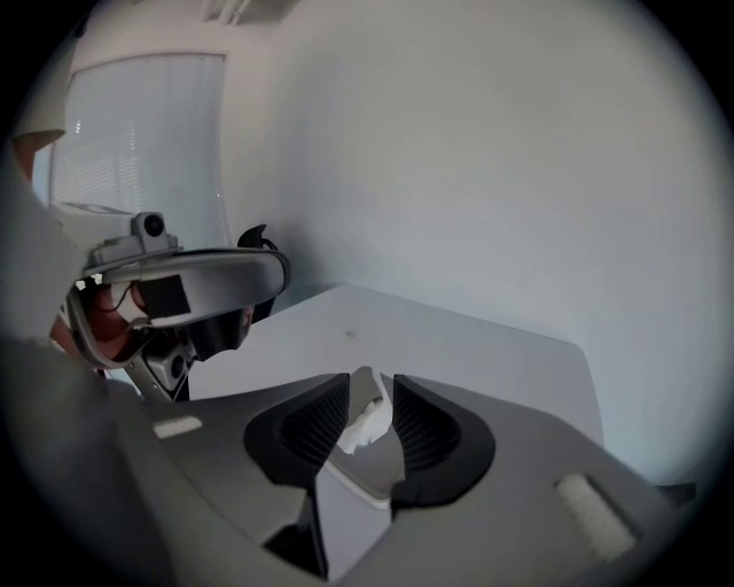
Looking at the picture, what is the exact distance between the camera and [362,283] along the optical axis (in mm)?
705

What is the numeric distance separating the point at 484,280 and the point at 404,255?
9.93 inches

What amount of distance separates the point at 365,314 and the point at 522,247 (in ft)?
1.526

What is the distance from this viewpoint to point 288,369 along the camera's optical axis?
33.9 cm

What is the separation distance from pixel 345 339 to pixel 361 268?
0.332m

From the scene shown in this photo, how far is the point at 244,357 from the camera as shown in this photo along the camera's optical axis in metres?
0.365

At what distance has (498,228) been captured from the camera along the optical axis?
0.348 meters

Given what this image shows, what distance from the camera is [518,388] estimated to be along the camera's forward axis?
24.3 cm

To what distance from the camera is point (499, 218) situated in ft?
1.110

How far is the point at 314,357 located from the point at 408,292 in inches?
14.54

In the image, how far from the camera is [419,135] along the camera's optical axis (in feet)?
1.186

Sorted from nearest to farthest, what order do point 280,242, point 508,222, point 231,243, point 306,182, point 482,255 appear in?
point 508,222
point 482,255
point 306,182
point 280,242
point 231,243

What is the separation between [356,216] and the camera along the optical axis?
59.8 cm

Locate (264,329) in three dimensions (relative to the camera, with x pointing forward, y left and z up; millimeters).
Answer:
(472, 316, -120)

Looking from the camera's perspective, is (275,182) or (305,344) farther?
(275,182)

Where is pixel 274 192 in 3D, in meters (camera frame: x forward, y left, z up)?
(0.805, 0.513, 0.539)

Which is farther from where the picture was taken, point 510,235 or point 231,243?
point 231,243
